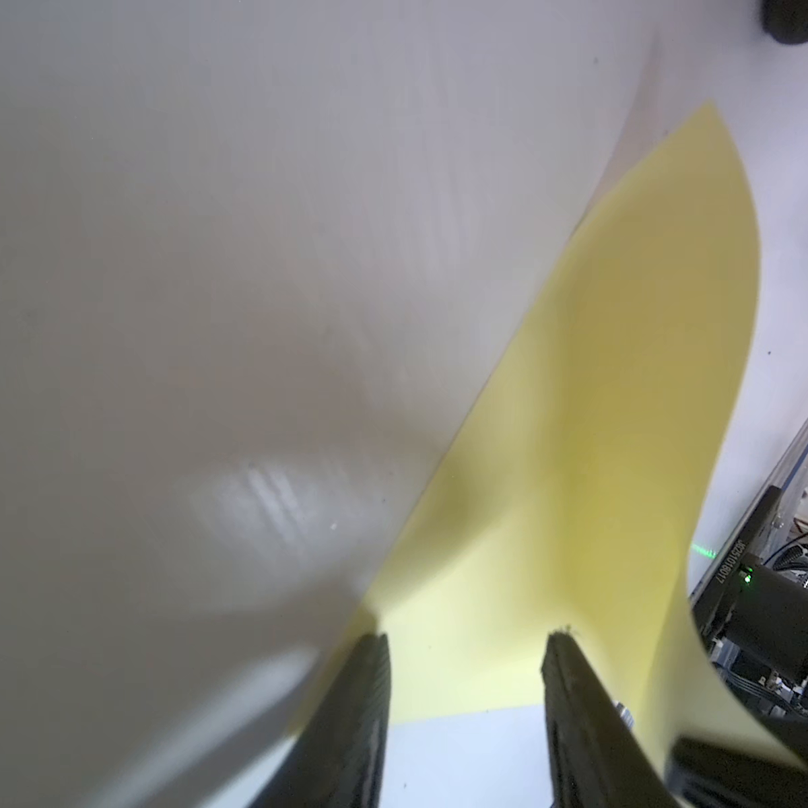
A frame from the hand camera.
How much farther forward along the tool axis is the yellow sheet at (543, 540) than the fingertips in inches? Approx. 1.3 inches.
In gripper terms, how much left/right and up/down until the tool tip points at the yellow sheet in inches? 0.8 inches right and 0.0 inches up.
